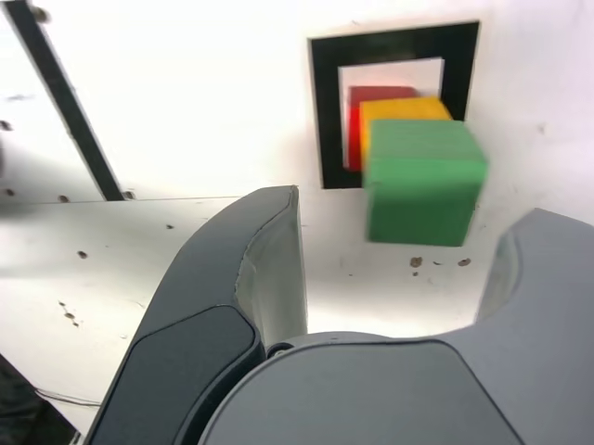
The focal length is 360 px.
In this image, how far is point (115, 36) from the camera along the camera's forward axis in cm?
23.1

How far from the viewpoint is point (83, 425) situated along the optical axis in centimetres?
62.7

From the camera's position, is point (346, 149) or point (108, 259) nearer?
point (346, 149)

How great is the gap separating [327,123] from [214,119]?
0.261ft

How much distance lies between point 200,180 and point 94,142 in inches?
3.41

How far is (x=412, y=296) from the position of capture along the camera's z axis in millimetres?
338

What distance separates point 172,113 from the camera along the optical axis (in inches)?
10.16

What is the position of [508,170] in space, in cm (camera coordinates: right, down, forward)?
(15.0, -3.7, 25.3)

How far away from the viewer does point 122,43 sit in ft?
0.763

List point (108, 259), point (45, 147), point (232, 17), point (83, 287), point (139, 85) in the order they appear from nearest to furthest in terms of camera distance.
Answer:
1. point (232, 17)
2. point (139, 85)
3. point (45, 147)
4. point (108, 259)
5. point (83, 287)

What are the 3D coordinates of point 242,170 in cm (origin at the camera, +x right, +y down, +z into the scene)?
(-4.0, -4.1, 27.9)

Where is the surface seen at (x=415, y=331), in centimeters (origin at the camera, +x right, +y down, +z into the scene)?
(12.4, 11.1, 36.8)

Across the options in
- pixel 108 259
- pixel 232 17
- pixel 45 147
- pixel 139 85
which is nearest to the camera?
pixel 232 17

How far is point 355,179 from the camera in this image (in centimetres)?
27.2

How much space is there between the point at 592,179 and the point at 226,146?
25.9 centimetres

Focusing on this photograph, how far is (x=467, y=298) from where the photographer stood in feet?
1.086

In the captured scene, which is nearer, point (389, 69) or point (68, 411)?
point (389, 69)

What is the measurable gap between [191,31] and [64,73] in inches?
3.96

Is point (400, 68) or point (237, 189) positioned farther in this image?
point (237, 189)

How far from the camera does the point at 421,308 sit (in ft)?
1.138

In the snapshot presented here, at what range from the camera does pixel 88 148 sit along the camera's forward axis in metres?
0.284

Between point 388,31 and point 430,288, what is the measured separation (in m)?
0.221

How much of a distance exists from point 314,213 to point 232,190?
0.068 meters
